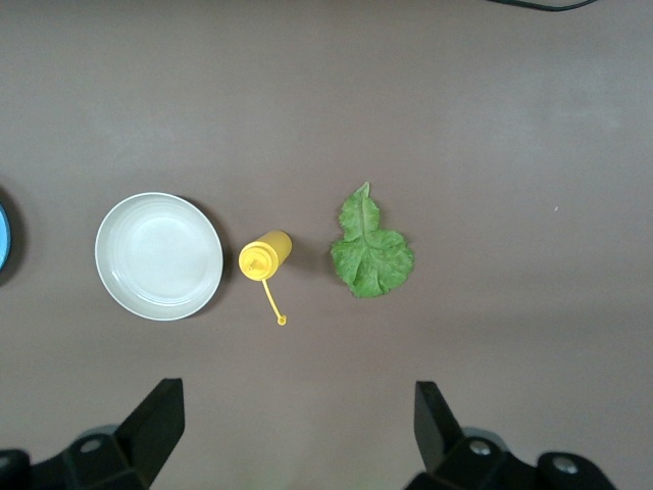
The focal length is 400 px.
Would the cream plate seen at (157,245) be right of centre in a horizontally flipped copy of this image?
yes

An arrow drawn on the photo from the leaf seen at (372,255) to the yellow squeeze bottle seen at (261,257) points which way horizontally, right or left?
left

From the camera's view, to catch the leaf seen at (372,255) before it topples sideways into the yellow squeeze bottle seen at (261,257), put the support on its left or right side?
left

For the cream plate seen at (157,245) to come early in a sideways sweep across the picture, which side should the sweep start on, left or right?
left

